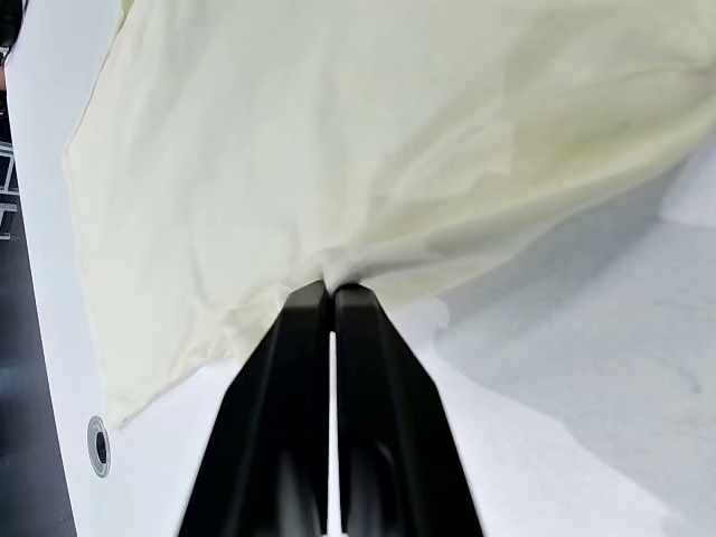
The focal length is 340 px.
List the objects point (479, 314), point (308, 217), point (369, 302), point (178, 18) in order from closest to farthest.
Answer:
point (369, 302)
point (479, 314)
point (308, 217)
point (178, 18)

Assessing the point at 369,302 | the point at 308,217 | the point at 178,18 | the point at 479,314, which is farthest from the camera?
the point at 178,18

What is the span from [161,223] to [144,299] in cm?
6.5

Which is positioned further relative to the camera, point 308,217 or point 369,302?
point 308,217

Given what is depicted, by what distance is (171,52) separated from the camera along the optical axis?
23.7 centimetres

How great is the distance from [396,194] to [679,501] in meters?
0.119

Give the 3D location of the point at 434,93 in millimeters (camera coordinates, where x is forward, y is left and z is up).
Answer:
(118, -27, 66)

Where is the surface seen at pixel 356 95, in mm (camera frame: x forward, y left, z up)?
(139, 0, 77)

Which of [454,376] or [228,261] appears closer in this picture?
[454,376]

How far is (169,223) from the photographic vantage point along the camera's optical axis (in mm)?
248

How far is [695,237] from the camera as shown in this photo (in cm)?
8.1

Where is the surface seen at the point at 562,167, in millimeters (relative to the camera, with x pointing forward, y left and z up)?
(97, -59, 33)

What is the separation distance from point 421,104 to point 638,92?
0.062 meters

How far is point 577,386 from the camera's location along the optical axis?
9.6 cm

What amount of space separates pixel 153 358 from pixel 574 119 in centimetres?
29.7

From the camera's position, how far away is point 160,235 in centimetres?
25.7

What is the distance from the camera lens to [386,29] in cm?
12.9

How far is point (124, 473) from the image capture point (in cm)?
31.4

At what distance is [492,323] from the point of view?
109mm

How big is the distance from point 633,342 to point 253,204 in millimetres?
175

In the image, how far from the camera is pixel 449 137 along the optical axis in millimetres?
116

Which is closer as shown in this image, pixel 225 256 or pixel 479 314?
pixel 479 314

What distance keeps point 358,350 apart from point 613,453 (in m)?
0.081
